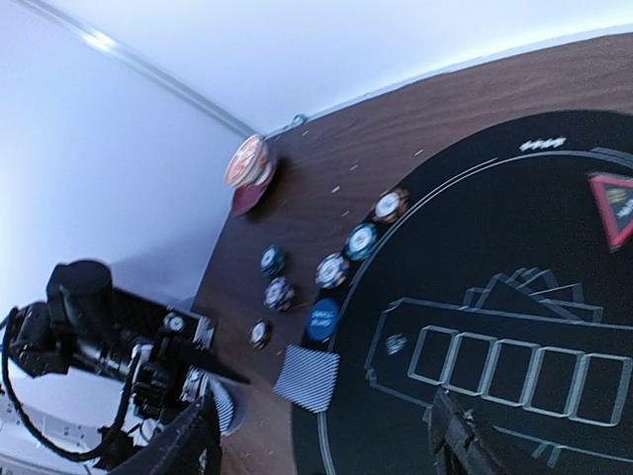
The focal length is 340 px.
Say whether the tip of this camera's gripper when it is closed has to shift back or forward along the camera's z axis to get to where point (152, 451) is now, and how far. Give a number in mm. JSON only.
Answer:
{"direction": "back", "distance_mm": 33}

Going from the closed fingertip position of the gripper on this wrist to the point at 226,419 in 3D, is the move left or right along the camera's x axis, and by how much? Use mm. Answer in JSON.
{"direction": "left", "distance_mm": 86}

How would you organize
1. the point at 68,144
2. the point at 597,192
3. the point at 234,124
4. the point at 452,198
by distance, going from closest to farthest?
the point at 597,192 → the point at 452,198 → the point at 68,144 → the point at 234,124

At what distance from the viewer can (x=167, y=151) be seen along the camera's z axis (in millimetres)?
719

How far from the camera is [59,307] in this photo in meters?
0.26

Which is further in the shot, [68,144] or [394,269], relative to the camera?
[68,144]

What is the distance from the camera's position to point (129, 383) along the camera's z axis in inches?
8.36

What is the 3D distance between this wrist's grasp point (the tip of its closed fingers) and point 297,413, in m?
0.29

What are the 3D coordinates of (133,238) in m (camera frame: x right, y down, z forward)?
(-0.419, 0.009, 0.669)

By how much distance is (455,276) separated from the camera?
0.911 feet

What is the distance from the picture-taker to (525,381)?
0.19 meters

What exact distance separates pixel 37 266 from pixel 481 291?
0.77 m

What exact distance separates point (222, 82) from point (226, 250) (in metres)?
0.37

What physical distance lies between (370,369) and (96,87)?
78.4cm

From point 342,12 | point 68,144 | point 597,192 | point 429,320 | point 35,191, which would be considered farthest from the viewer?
point 68,144

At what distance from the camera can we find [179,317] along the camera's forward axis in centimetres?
65.1

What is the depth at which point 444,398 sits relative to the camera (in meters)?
0.09

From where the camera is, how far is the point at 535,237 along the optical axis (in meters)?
0.23

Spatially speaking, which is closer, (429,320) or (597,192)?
(597,192)

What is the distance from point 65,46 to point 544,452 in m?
1.01

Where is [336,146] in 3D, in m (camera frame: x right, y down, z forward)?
(0.025, -0.140, 0.523)

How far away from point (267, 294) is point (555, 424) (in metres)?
0.37

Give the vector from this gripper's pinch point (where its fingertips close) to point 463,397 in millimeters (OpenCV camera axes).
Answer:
(108, 71, 131)

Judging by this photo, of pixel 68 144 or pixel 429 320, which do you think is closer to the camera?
pixel 429 320

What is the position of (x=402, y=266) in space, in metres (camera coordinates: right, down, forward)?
(0.080, 0.031, 0.328)

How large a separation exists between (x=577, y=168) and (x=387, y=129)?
10.66 inches

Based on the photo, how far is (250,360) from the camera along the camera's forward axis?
0.45 m
